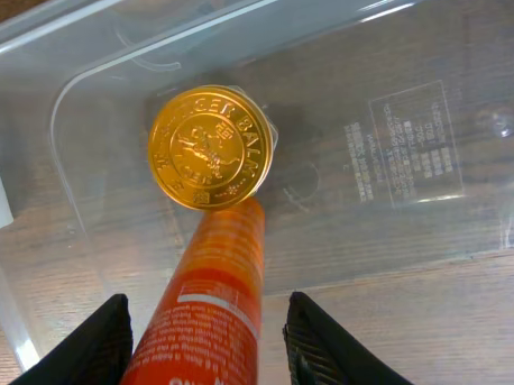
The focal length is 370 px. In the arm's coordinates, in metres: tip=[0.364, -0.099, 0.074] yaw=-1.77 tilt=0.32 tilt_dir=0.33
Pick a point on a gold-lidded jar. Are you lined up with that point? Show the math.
Gold-lidded jar: at (212, 136)
Going straight down, the gripper lands at: (239, 223)
Offset right in the image ≈ -0.004 m
Offset up in the image ≈ 0.045 m
Image right, in the arm's axes = (cos(yaw), sin(yaw)) = (cos(-1.77), sin(-1.77)) = (-0.198, -0.980)
Image up, in the arm's axes = (-sin(yaw), cos(yaw)) = (0.980, -0.198)
Move = offset right · image right + offset up · image up = -0.004 · (-0.198, -0.980) + 0.045 · (0.980, -0.198) = (0.045, -0.005) m
Goal = tip + move = (0.364, -0.099) + (0.045, -0.005) = (0.409, -0.104) m
Length of the move = √(0.045² + (-0.005)²) = 0.045 m
Lined up (within 0.02 m)? 0.045 ≥ 0.02, so no
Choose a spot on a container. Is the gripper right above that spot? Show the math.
Container: at (404, 74)
Going straight down, the gripper lands at: (239, 223)
Offset right in the image ≈ 0.069 m
Offset up in the image ≈ 0.070 m
Image right, in the arm's axes = (cos(yaw), sin(yaw)) = (cos(-1.77), sin(-1.77)) = (-0.198, -0.980)
Image up, in the arm's axes = (-sin(yaw), cos(yaw)) = (0.980, -0.198)
Move = offset right · image right + offset up · image up = 0.069 · (-0.198, -0.980) + 0.070 · (0.980, -0.198) = (0.055, -0.081) m
Goal = tip + move = (0.364, -0.099) + (0.055, -0.081) = (0.419, -0.180) m
Length of the move = √(0.055² + (-0.081)²) = 0.098 m
Lined up (within 0.02 m)? 0.098 ≥ 0.02, so no
